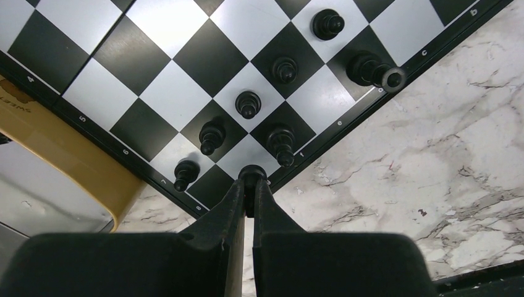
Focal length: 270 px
Which has more distance from the camera: the black pawn located at (188, 168) or the board?
=> the black pawn
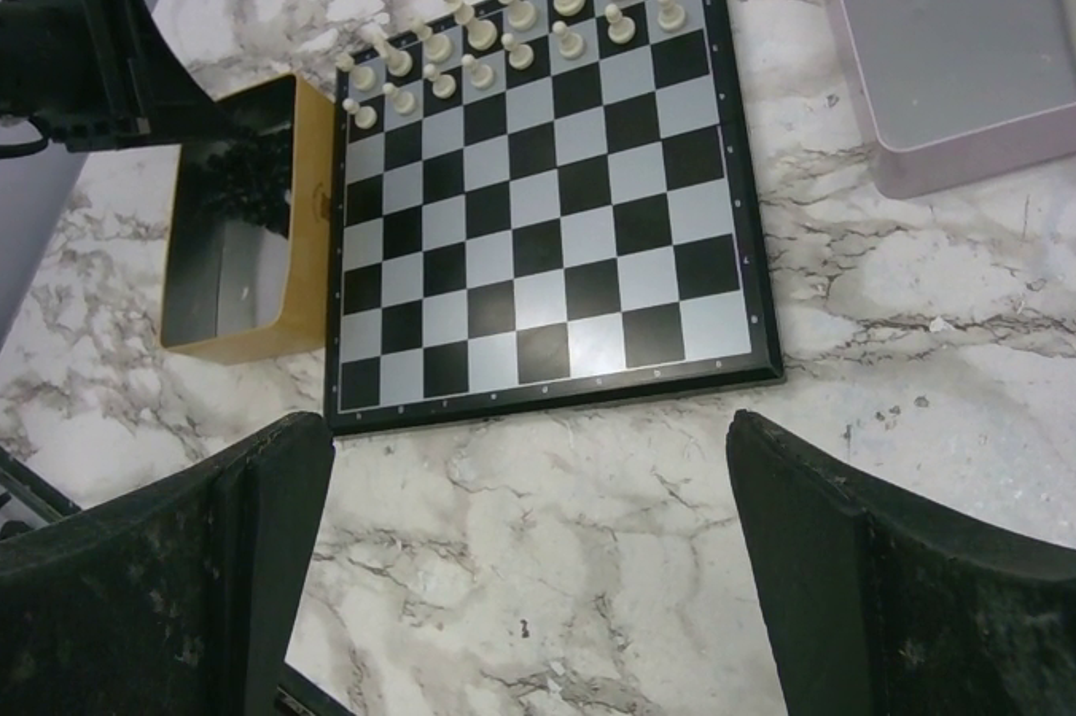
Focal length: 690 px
Which has more distance from the camera: the tan box located at (249, 245) or the grey rectangular metal tray?
=> the tan box
